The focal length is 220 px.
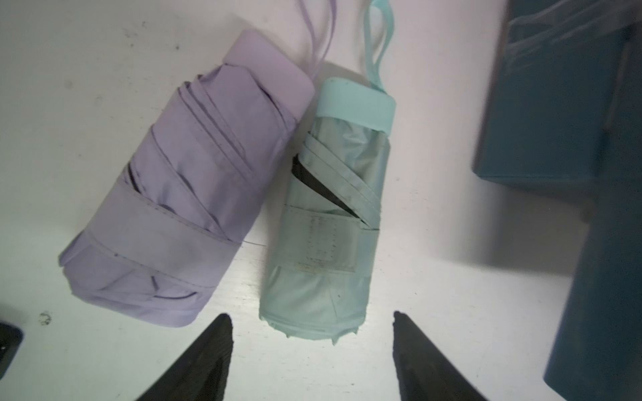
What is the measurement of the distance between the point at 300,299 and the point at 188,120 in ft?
0.366

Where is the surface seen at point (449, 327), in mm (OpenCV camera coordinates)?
(130, 119, 219)

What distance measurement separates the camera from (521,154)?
16.0 centimetres

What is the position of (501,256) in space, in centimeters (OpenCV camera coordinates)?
(18.7, 5.6, 22.7)

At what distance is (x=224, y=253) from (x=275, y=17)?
0.149 metres

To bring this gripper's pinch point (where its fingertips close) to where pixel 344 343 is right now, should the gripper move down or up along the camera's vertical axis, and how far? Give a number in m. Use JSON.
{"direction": "down", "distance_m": 0.065}

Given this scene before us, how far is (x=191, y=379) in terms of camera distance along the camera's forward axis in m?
0.064

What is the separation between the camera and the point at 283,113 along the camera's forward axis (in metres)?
0.136

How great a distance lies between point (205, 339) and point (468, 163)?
0.755ft

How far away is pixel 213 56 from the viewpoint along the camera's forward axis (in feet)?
0.481

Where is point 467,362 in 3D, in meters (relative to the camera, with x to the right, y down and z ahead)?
(0.155, 0.158, 0.230)

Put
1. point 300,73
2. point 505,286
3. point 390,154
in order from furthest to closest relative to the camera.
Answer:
point 505,286, point 390,154, point 300,73

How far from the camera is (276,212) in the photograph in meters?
0.166

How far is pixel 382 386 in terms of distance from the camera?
205 mm

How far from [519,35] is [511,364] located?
306 millimetres

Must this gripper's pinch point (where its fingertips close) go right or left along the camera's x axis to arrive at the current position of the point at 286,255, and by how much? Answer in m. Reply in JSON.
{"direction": "left", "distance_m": 0.018}

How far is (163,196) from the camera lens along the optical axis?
113 mm

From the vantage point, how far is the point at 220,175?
0.121 metres

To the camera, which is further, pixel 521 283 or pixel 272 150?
pixel 521 283

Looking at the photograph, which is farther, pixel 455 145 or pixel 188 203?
pixel 455 145

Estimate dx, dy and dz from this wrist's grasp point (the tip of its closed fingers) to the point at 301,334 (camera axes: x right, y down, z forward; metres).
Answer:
(-0.010, 0.030, 0.047)

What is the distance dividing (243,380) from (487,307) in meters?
0.239

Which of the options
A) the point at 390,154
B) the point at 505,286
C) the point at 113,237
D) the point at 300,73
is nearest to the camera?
the point at 113,237

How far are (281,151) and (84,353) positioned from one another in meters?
0.175

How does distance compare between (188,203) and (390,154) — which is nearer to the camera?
(188,203)

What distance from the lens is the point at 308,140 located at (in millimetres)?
148

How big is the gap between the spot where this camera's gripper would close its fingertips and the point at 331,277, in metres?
0.047
